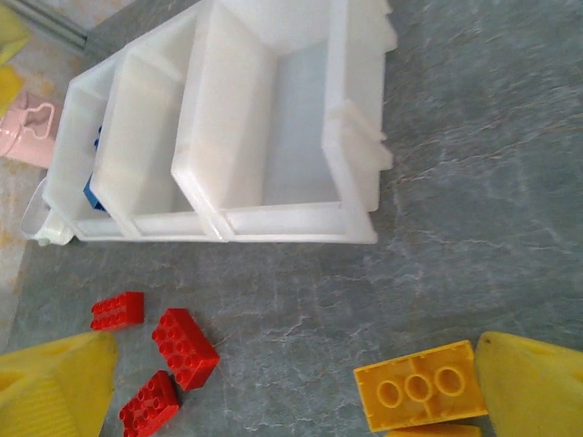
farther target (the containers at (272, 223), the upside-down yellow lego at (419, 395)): The containers.
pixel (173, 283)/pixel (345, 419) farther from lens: Pixel (173, 283).
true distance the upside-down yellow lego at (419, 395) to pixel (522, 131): 0.153 m.
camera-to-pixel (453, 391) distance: 0.170 m.
